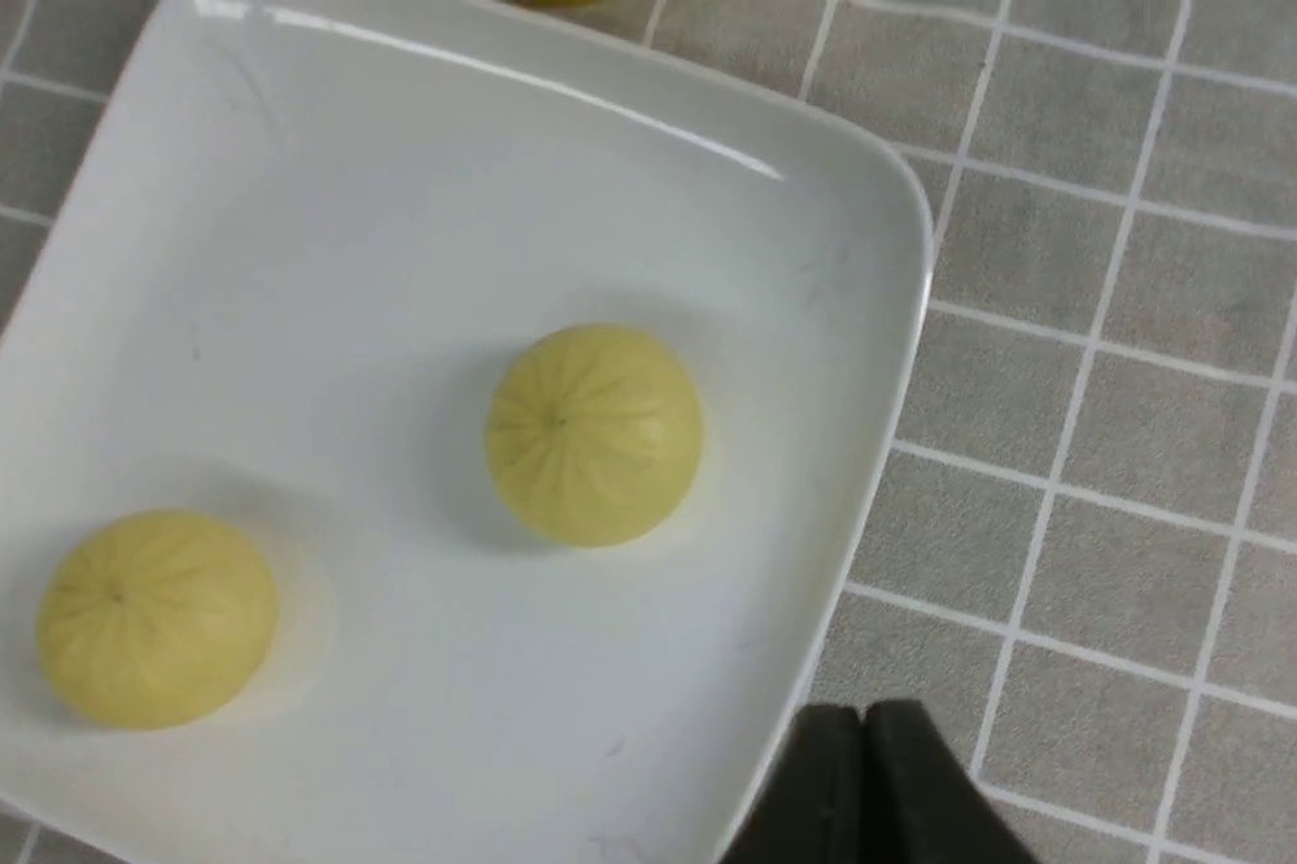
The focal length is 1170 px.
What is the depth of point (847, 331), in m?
0.31
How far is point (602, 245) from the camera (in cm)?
33.1
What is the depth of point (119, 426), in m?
0.34
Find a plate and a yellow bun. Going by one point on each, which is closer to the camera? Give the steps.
Plate: pixel (400, 183), depth ≈ 33.9 cm
Yellow bun: pixel (157, 607), depth ≈ 28.8 cm
Comparison: 28.8 < 33.9
Answer: yellow bun
